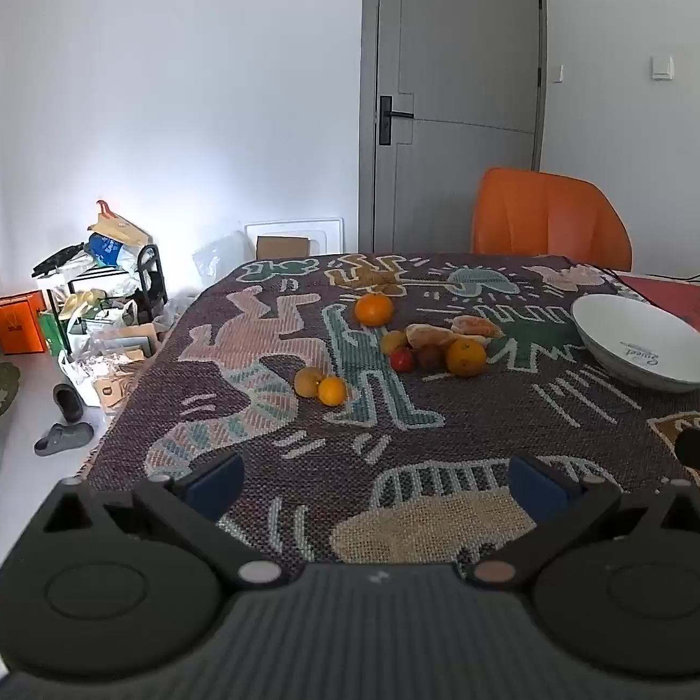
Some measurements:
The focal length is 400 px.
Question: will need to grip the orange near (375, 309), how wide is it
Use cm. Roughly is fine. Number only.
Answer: 4

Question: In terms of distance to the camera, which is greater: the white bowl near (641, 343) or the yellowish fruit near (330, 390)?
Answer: white bowl

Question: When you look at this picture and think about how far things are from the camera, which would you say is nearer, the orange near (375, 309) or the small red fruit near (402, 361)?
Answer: small red fruit

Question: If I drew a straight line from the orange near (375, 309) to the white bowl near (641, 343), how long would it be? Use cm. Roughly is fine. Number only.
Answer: 34

